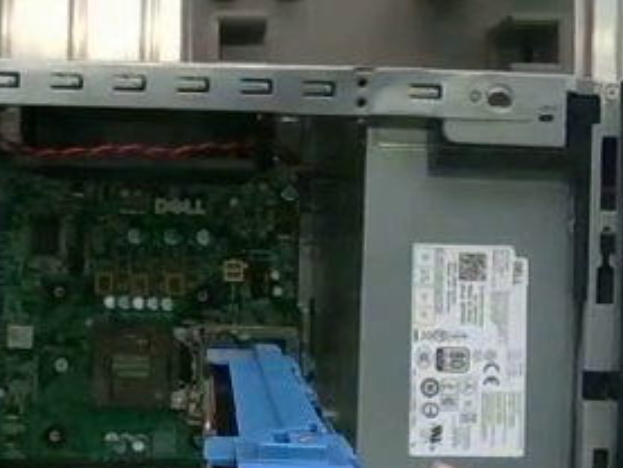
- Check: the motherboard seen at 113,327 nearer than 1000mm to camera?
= Yes
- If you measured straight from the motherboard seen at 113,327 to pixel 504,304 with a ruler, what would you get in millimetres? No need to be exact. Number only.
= 213
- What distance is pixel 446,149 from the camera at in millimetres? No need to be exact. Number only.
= 329
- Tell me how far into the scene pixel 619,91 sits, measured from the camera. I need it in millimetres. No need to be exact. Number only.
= 332
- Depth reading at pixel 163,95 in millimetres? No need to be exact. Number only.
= 307
